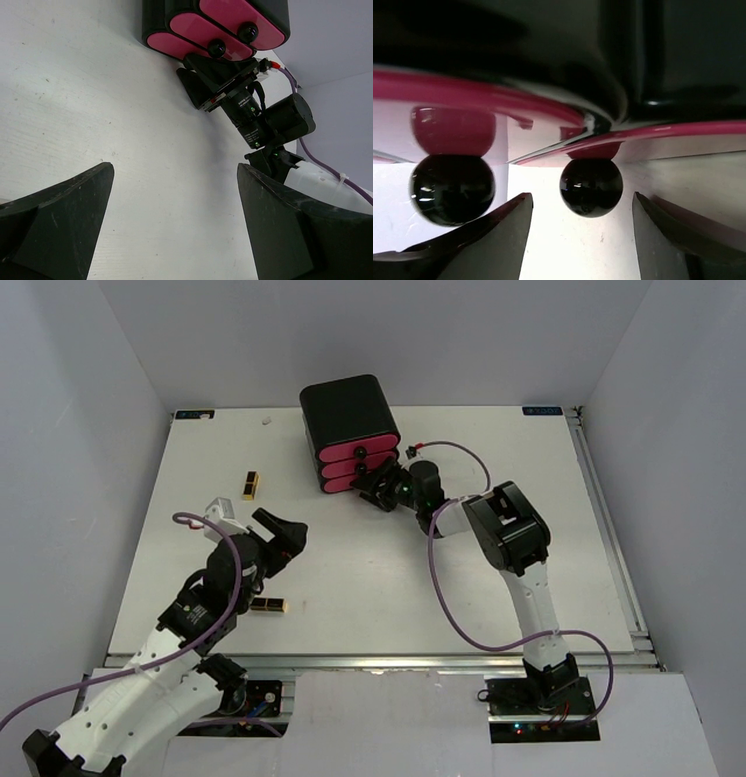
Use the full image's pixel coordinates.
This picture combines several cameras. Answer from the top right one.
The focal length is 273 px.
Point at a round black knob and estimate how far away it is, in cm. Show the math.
Position in the image: (591, 188)
Edges: (560, 188), (622, 188)
Size in the image = 622 − 560 = 62 px
Physical size ≈ 3.0 cm
Distance = focal length × physical size ÷ size in the image = 273 × 3.0 ÷ 62 = 13.2 cm
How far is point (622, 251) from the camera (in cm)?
16.9
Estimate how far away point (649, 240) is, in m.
0.10
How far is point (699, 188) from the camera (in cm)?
11.4
